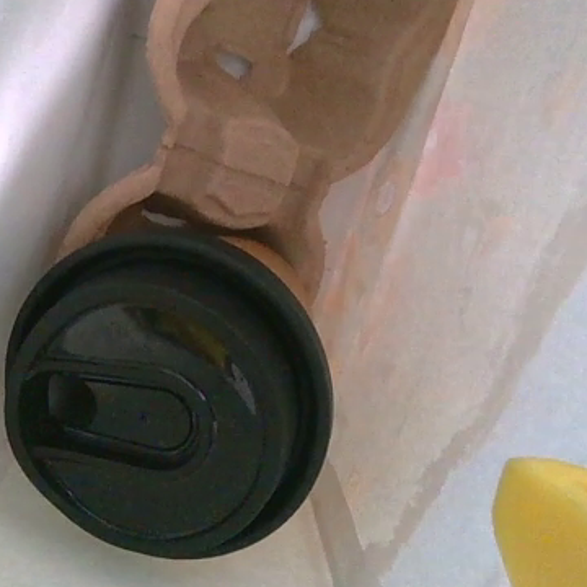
With image x growing to the right, if the target is the takeout coffee at (165, 397) and the gripper is at the cardboard carrier at (307, 28), is the error (target x minus gripper x) negative or positive?
Negative.
If the cardboard carrier at (307, 28) and the takeout coffee at (165, 397) were towed in a line straight toward the camera, would the cardboard carrier at (307, 28) be in front?
No.
In a swap of the cardboard carrier at (307, 28) and the takeout coffee at (165, 397), is the cardboard carrier at (307, 28)'s trip across the image toward the right or left?
Left.
